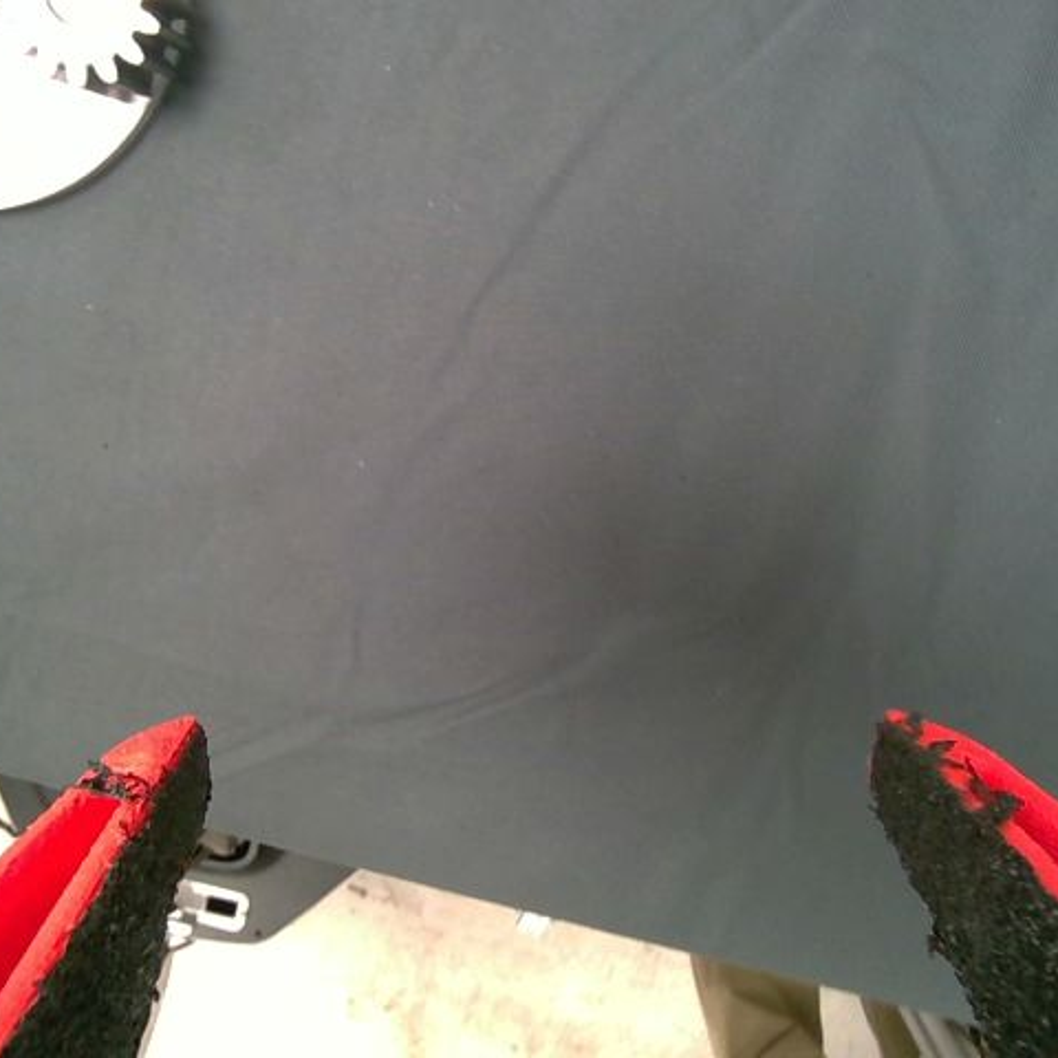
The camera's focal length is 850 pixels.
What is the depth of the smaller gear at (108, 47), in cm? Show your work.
True span ≈ 4.4 cm
Endpoints: (16, 47), (186, 47)
Span in the image = 186 - 16 = 170 px
Depth = focal length × true span / span in the image = 850 × 4.4 / 170 = 22.0 cm
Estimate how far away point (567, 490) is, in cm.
28.2
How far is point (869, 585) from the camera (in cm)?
29.0
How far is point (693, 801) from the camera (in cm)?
32.1
